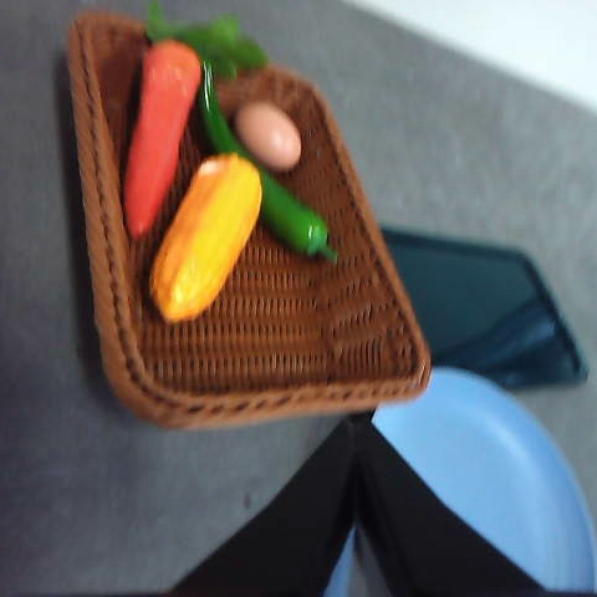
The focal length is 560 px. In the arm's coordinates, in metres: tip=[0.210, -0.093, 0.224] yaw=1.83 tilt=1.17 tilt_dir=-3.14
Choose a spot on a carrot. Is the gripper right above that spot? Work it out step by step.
Carrot: at (156, 131)
Going straight down, the gripper lands: below the image
Offset right in the image ≈ -0.069 m
Offset up in the image ≈ 0.267 m
Image right, in the arm's axes = (cos(yaw), sin(yaw)) = (cos(1.83), sin(1.83)) = (-0.256, 0.967)
Image up, in the arm's axes = (-sin(yaw), cos(yaw)) = (-0.967, -0.256)
Move = offset right × image right + offset up × image up = -0.069 × (-0.256, 0.967) + 0.267 × (-0.967, -0.256) = (-0.241, -0.135) m
Target = tip + move = (0.210, -0.093) + (-0.241, -0.135) = (-0.031, -0.228) m
Length of the move = √((-0.241)² + (-0.135)²) = 0.276 m
Lined up (within 0.02 m)? 0.276 ≥ 0.02, so no
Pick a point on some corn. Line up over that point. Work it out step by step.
Corn: at (207, 235)
Going straight down, the gripper lands: below the image
Offset right in the image ≈ -0.022 m
Offset up in the image ≈ 0.190 m
Image right, in the arm's axes = (cos(yaw), sin(yaw)) = (cos(1.83), sin(1.83)) = (-0.256, 0.967)
Image up, in the arm's axes = (-sin(yaw), cos(yaw)) = (-0.967, -0.256)
Move = offset right × image right + offset up × image up = -0.022 × (-0.256, 0.967) + 0.190 × (-0.967, -0.256) = (-0.178, -0.070) m
Target = tip + move = (0.210, -0.093) + (-0.178, -0.070) = (0.032, -0.163) m
Length of the move = √((-0.178)² + (-0.070)²) = 0.191 m
Lined up already (within 0.02 m)? 0.191 ≥ 0.02, so no
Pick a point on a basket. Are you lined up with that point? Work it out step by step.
Basket: at (275, 373)
Going straight down, the gripper lands: below the image
Offset right in the image ≈ 0.048 m
Offset up in the image ≈ 0.149 m
Image right, in the arm's axes = (cos(yaw), sin(yaw)) = (cos(1.83), sin(1.83)) = (-0.256, 0.967)
Image up, in the arm's axes = (-sin(yaw), cos(yaw)) = (-0.967, -0.256)
Move = offset right × image right + offset up × image up = 0.048 × (-0.256, 0.967) + 0.149 × (-0.967, -0.256) = (-0.156, 0.008) m
Target = tip + move = (0.210, -0.093) + (-0.156, 0.008) = (0.054, -0.085) m
Length of the move = √((-0.156)² + 0.008²) = 0.156 m
Lined up (within 0.02 m)? 0.156 ≥ 0.02, so no
